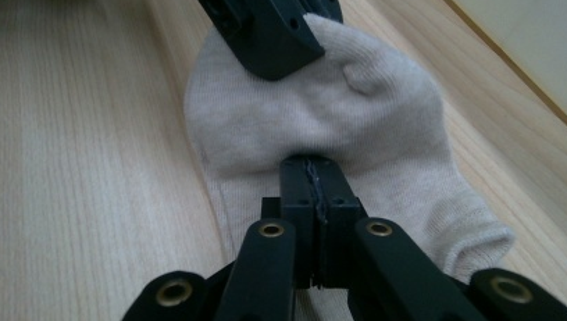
point (289, 93) distance to camera - 86 mm
point (503, 185) distance from lens - 122 mm
point (175, 63) distance from lens - 145 mm
point (555, 206) depth (from camera) - 119 mm
line length point (505, 28) to point (420, 192) - 110 mm
which farther point (420, 192) or point (505, 28) - point (505, 28)
point (473, 100) z-depth - 142 mm
